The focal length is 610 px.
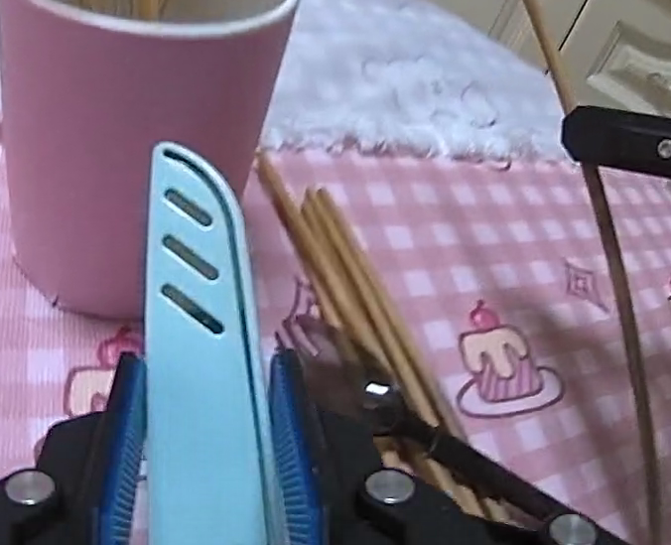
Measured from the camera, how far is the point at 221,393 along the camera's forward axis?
0.116m

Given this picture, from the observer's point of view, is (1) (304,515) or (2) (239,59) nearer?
(1) (304,515)

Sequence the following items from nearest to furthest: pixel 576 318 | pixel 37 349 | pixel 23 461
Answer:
pixel 23 461 → pixel 37 349 → pixel 576 318

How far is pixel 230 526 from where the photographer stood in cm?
10.6

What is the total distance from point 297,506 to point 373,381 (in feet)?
0.397

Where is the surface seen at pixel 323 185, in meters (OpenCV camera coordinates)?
(-0.005, -0.038, 0.268)

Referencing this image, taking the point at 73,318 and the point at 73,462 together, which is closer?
the point at 73,462

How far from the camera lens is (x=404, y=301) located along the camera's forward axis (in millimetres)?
243

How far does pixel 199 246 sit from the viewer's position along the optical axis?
5.04 inches

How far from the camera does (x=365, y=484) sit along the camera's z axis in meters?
0.082

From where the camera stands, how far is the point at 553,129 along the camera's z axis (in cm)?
36.7

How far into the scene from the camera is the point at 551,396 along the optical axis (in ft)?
0.783

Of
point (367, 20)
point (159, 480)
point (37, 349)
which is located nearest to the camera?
point (159, 480)

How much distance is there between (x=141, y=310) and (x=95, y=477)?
115 mm

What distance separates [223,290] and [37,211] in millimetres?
75

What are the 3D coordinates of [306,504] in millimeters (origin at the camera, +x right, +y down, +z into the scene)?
(-3, 33, 82)

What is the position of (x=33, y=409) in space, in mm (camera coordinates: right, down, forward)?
(-89, 43, 165)

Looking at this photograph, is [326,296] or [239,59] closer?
[239,59]

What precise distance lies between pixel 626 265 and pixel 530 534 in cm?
26.9

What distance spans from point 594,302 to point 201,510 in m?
0.235

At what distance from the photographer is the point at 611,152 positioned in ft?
0.583

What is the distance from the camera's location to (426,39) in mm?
385

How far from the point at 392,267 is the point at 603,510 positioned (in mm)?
134
